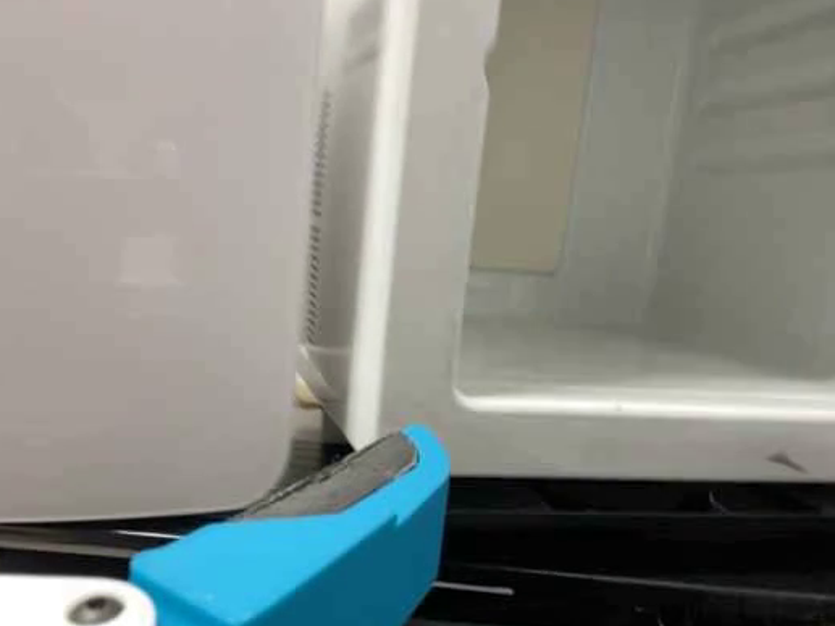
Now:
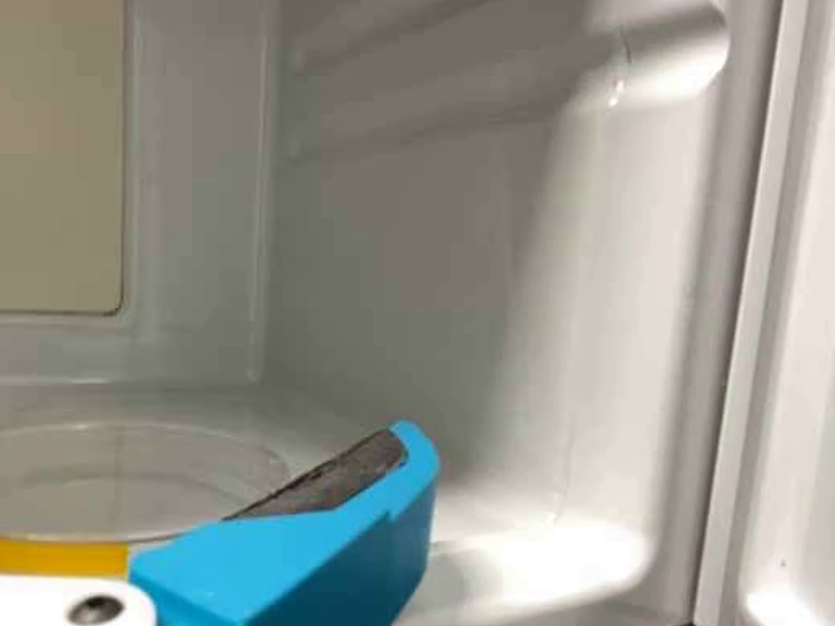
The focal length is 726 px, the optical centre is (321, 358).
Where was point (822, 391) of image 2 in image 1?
out of view
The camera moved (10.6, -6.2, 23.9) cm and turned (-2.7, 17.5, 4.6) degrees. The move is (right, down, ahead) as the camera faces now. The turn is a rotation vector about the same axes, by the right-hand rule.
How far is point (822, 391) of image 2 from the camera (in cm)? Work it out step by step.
Match in image 1: out of view, so can't triangulate
Estimated depth: about 15.1 cm
